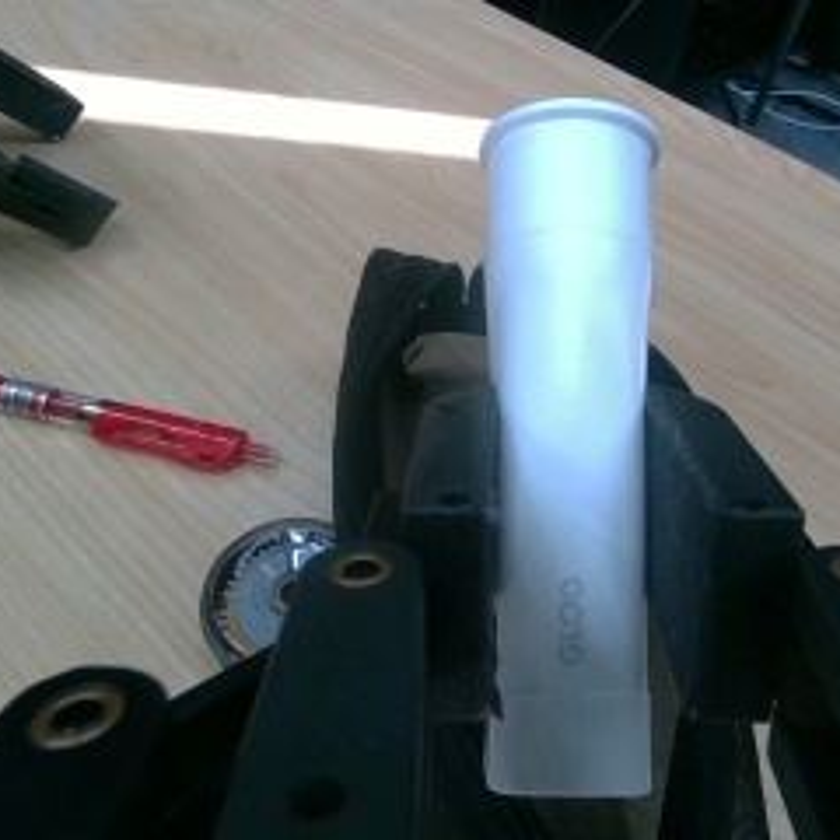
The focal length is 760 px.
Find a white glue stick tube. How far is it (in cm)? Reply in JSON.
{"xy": [572, 299], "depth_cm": 10.6}
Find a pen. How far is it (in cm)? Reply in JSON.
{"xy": [50, 407], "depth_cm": 25.0}
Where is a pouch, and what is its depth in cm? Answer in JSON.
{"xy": [379, 351], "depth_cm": 19.5}
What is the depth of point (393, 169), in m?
0.384
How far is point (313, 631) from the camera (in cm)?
6.3
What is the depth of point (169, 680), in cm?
20.5
